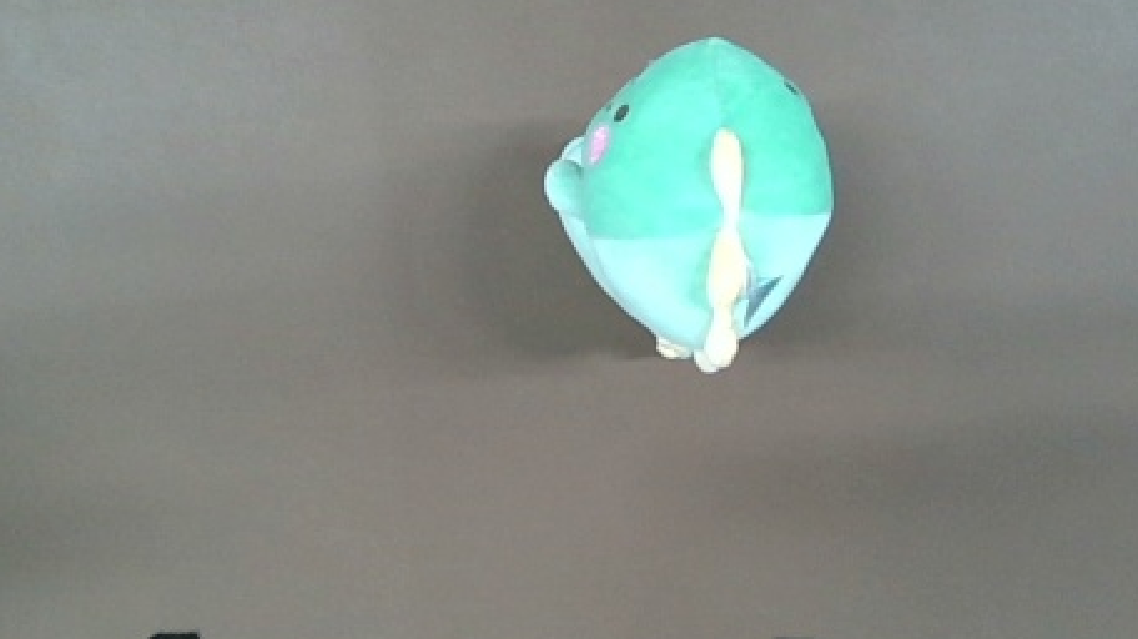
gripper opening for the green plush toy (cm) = 11.3
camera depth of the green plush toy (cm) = 36.7
